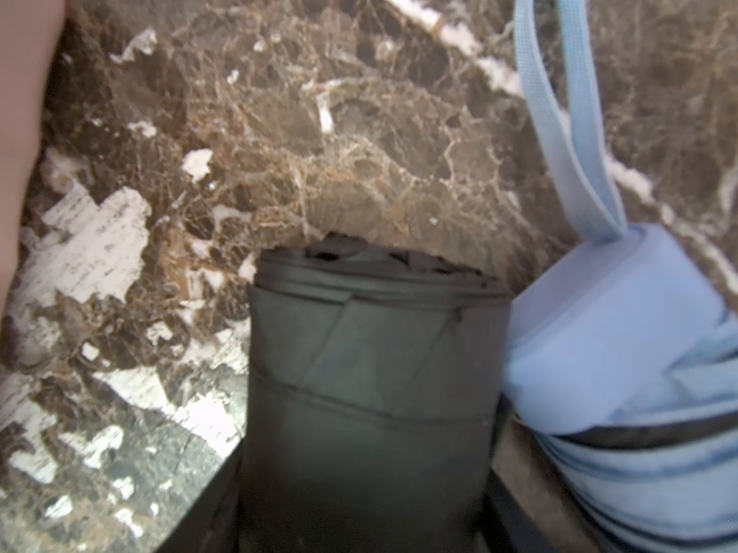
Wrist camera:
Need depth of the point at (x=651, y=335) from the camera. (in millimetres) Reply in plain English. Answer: It's about 73 mm away.
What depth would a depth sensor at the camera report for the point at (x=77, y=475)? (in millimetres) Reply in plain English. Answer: It's roughly 91 mm from the lens.
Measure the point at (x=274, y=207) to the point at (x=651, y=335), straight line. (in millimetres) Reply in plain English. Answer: Around 97 mm.
